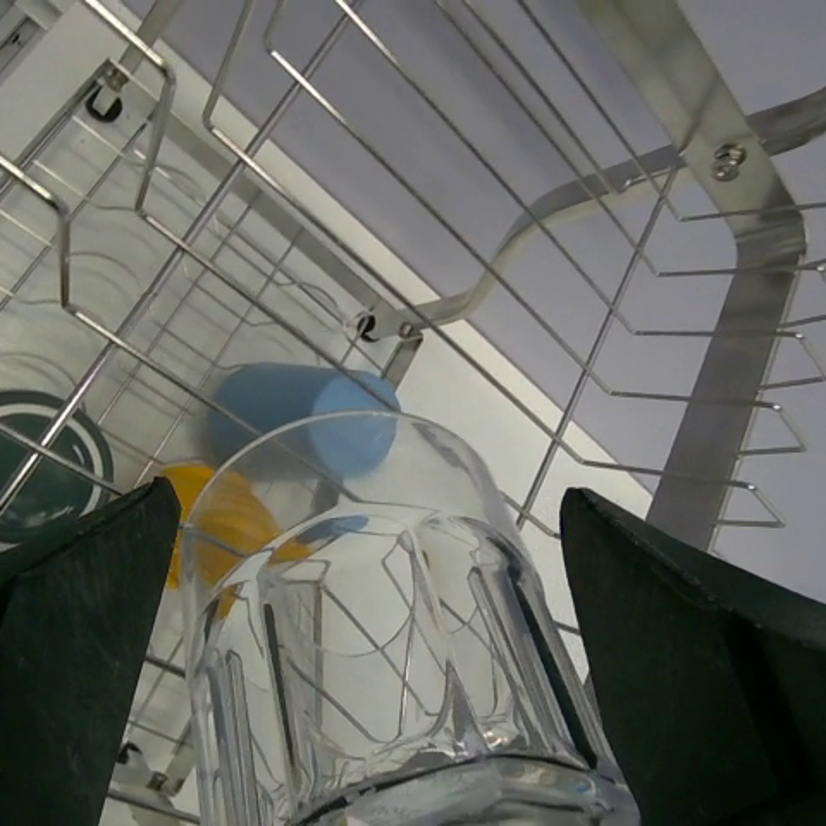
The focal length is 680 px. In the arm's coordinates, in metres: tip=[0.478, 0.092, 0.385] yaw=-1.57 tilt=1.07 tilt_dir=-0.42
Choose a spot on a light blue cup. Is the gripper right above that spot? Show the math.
Light blue cup: pixel (271, 396)
Where the gripper would land: (104, 468)
Gap right in the picture ≈ 0.097 m
Gap up in the picture ≈ 0.043 m
Picture right, in the arm's axes = (cos(yaw), sin(yaw)) = (cos(-1.57), sin(-1.57)) = (0.001, -1.000)
Picture up, in the arm's axes = (-sin(yaw), cos(yaw)) = (1.000, 0.001)
Move = gap right × picture right + gap up × picture up = 0.097 × (0.001, -1.000) + 0.043 × (1.000, 0.001) = (0.043, -0.097) m
Goal = tip + move = (0.478, 0.092) + (0.043, -0.097) = (0.521, -0.005) m
Length of the move = √(0.043² + (-0.097)²) = 0.106 m
Lined up (within 0.02 m)? 0.106 ≥ 0.02, so no
